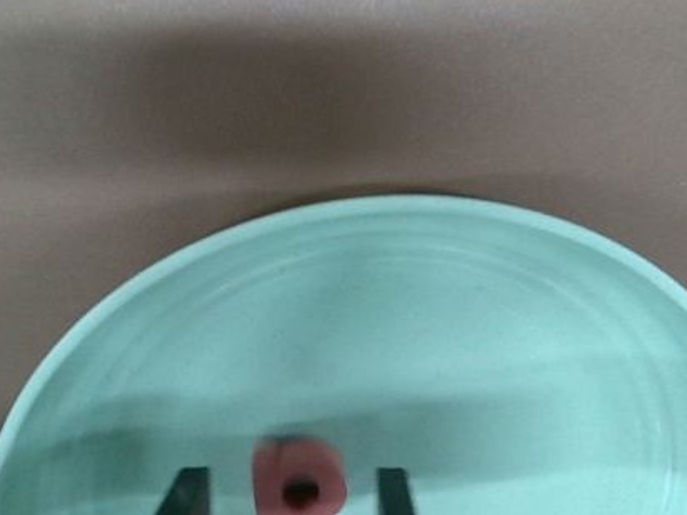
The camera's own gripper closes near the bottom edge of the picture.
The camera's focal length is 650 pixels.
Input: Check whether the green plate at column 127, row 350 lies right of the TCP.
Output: No
